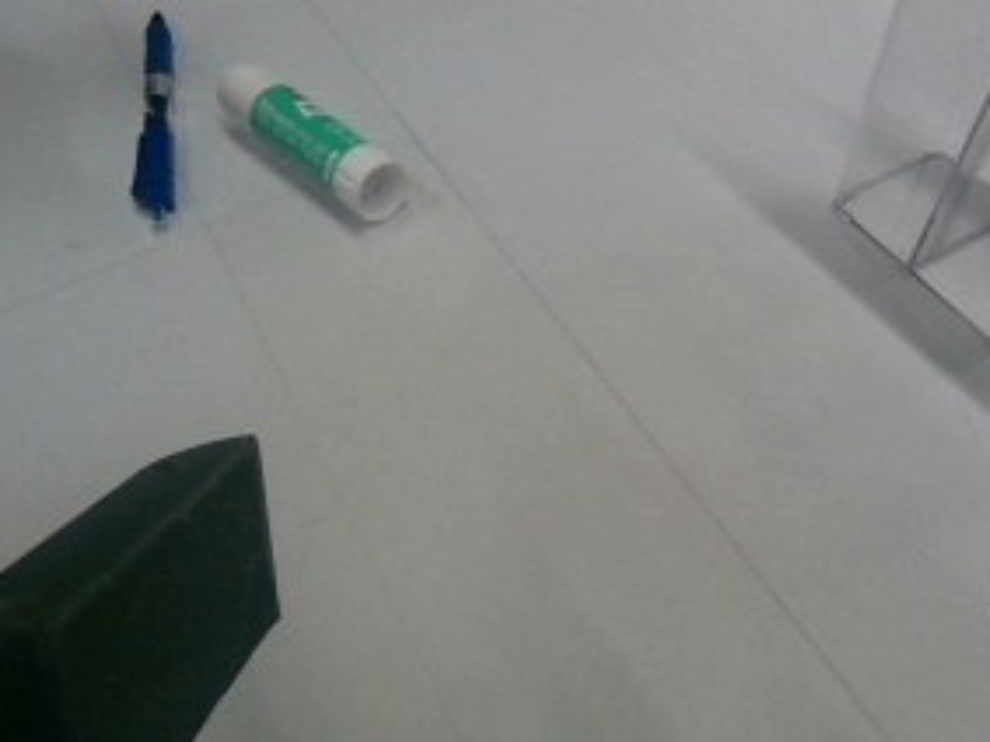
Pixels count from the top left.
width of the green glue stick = 0.02 m
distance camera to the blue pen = 0.30 m
